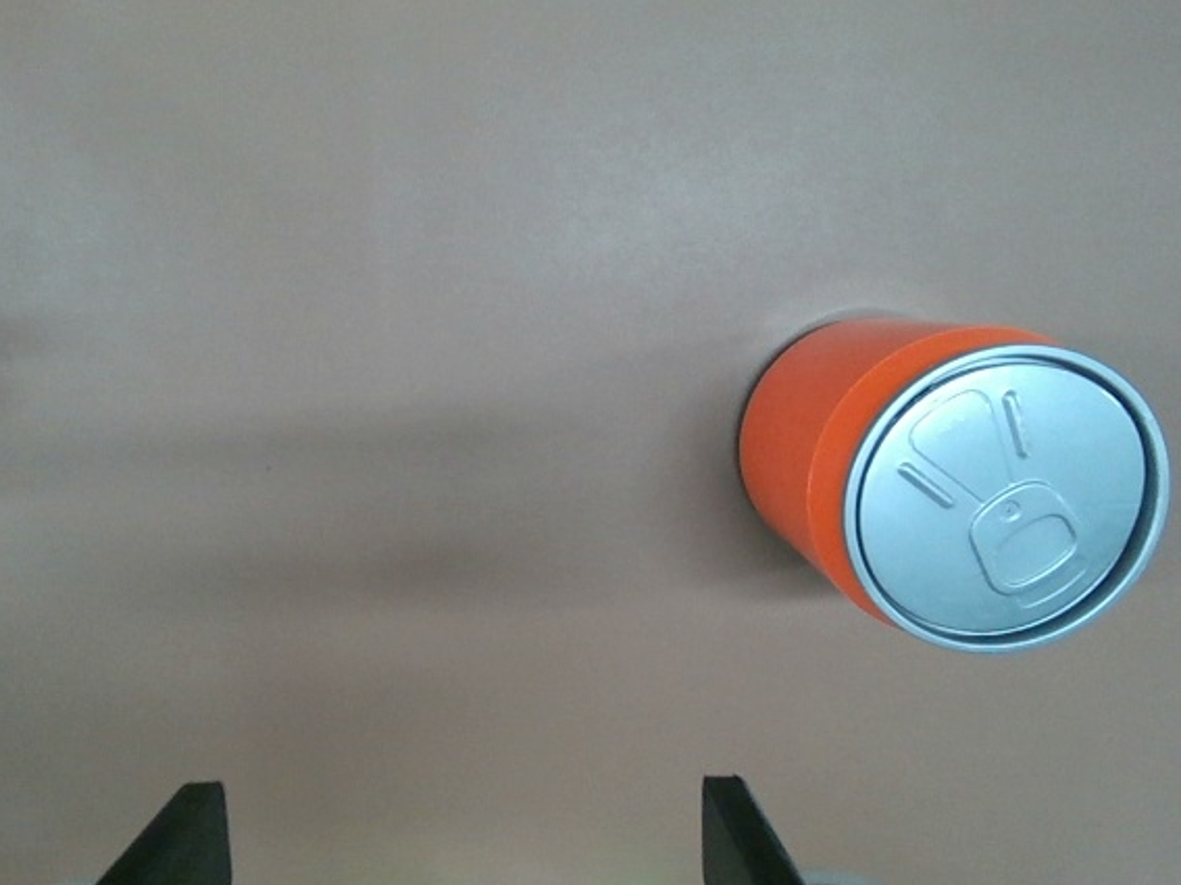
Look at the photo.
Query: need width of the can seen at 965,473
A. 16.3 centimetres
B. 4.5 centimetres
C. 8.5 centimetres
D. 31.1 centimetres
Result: A
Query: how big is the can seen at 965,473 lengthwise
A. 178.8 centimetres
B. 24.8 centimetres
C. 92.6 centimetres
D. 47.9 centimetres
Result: B
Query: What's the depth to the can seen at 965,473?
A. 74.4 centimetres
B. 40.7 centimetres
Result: B
